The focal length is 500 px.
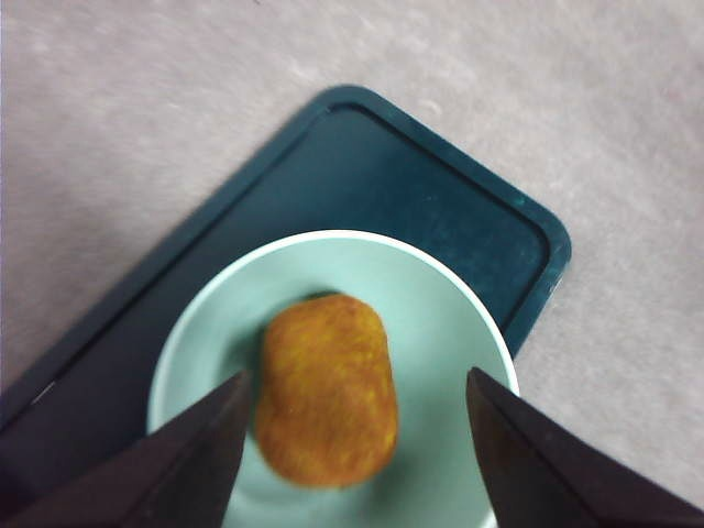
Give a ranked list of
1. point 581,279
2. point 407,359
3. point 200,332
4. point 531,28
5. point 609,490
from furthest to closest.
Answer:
point 531,28
point 581,279
point 407,359
point 200,332
point 609,490

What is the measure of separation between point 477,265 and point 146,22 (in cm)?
23.3

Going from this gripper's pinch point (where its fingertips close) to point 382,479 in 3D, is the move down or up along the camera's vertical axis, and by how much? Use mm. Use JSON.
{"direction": "down", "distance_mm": 61}

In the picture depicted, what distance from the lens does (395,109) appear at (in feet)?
0.922

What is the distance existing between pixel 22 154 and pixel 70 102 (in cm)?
3.7

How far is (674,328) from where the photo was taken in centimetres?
25.9

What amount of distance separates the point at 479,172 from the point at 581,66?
0.122 metres

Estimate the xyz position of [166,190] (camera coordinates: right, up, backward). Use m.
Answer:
(-0.097, 0.037, -0.250)

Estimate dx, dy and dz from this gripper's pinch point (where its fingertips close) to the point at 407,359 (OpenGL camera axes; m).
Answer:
(0.019, -0.011, -0.093)

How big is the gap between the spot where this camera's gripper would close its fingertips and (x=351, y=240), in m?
0.081

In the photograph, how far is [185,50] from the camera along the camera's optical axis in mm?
285

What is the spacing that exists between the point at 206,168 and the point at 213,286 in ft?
0.343

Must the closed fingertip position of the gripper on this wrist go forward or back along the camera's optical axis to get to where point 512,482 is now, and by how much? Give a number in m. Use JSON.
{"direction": "back", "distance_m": 0.029}

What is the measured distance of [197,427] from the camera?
94 mm

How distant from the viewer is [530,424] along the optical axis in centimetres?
9.2

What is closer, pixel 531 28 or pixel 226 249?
pixel 226 249

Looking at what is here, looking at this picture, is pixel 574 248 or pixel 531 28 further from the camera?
pixel 531 28

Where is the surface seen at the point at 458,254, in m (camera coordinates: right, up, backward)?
(0.050, 0.005, -0.254)

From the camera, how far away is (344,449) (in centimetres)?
17.0

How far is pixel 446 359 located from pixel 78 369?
0.153m

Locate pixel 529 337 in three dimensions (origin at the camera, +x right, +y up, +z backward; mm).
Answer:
(83, -36, -246)

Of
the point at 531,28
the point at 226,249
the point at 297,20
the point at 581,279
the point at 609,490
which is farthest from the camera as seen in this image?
the point at 531,28

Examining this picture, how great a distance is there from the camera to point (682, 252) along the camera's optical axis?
278 mm

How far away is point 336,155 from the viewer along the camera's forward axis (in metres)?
0.268

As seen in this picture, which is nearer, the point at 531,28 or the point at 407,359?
the point at 407,359

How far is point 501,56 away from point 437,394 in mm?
223

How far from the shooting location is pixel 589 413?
0.771ft
